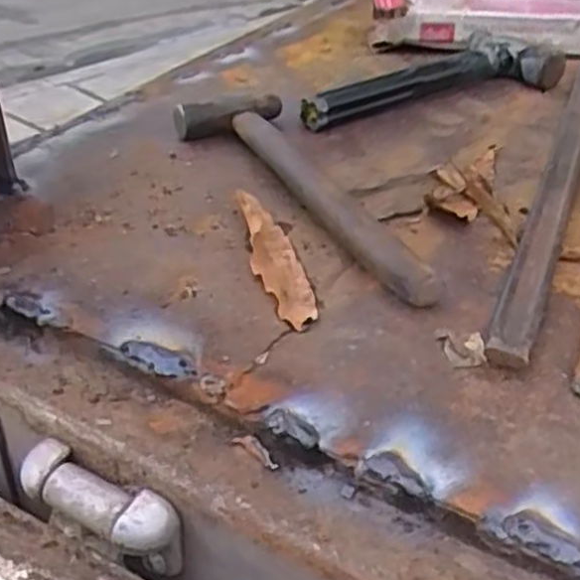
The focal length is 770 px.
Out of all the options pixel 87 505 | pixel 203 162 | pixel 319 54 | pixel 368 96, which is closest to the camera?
pixel 87 505

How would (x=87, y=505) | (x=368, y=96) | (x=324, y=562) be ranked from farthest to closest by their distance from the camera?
1. (x=368, y=96)
2. (x=87, y=505)
3. (x=324, y=562)

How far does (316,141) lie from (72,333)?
286 millimetres

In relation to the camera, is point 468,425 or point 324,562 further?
point 468,425

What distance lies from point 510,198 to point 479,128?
124 millimetres

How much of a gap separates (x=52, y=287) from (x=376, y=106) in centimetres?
34.6

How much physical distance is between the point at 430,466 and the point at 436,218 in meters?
0.229

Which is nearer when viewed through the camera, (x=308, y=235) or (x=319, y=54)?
(x=308, y=235)

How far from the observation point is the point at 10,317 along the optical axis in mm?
440

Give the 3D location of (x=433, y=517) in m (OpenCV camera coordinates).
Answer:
(0.062, 0.099, 0.329)

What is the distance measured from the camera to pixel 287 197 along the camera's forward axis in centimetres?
54.4

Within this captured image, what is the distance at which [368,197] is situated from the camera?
1.790ft

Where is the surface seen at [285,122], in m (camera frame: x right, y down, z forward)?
(-0.004, -0.140, 0.642)

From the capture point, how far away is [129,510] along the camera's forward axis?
13.70 inches

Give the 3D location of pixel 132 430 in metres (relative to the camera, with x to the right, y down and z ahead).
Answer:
(-0.076, 0.068, 0.372)

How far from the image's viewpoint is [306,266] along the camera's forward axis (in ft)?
1.545

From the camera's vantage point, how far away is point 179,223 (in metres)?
0.507

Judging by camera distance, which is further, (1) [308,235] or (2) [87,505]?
(1) [308,235]

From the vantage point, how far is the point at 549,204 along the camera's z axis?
20.54 inches

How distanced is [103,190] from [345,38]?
453mm

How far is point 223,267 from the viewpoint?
0.467 meters

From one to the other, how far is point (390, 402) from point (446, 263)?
0.448ft

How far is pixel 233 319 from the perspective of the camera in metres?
0.420
